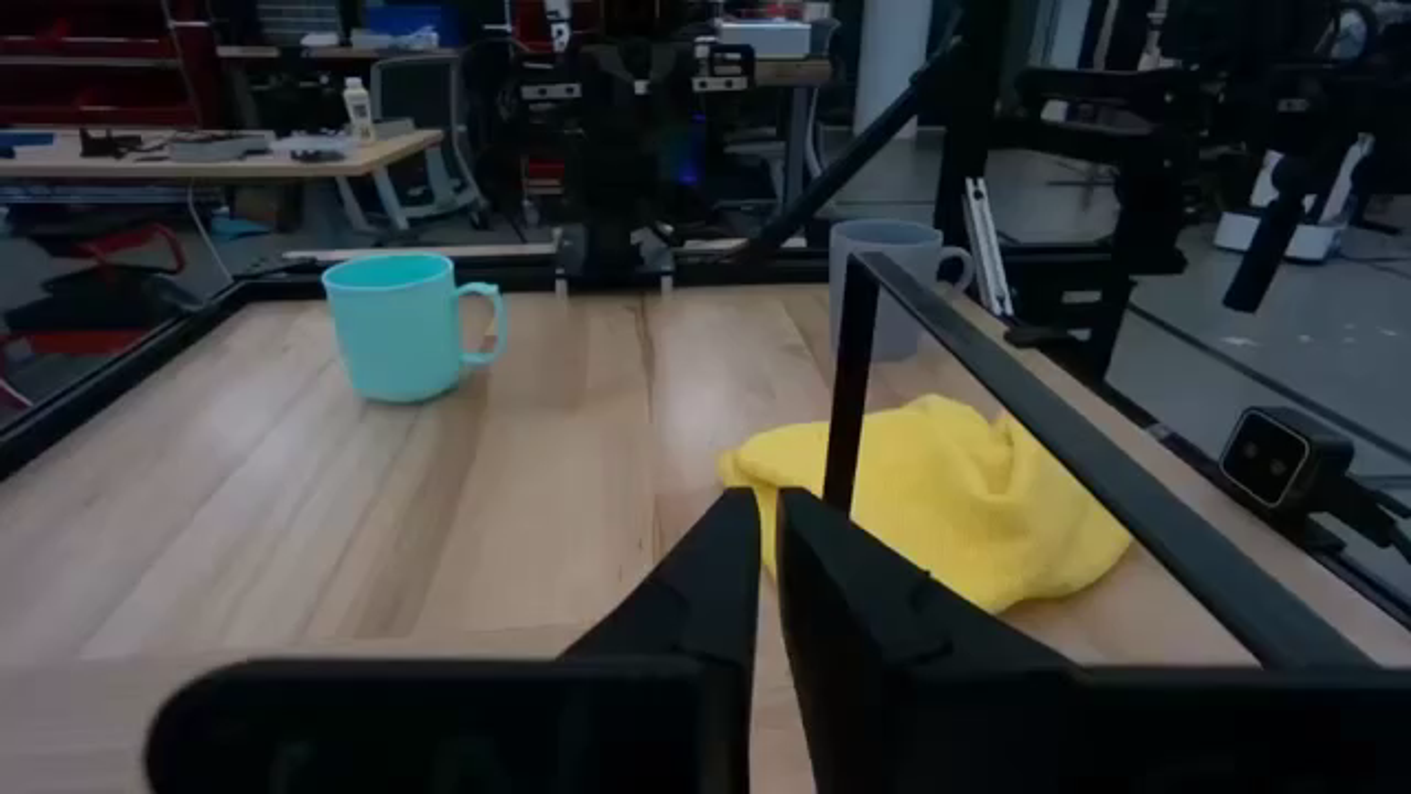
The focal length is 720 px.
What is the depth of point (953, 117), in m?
0.70
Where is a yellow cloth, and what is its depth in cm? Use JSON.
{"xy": [966, 497], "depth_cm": 34.9}
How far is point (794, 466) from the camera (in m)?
0.38
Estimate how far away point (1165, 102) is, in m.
0.74
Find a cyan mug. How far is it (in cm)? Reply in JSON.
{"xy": [393, 296], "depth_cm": 47.1}
